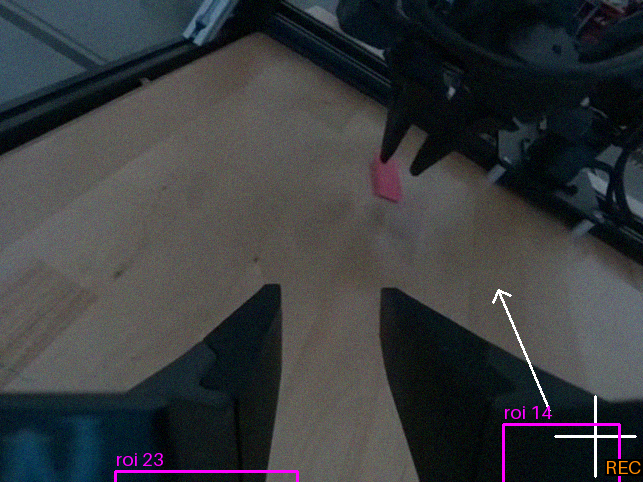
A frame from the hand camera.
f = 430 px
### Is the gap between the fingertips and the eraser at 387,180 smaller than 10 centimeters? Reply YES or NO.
NO

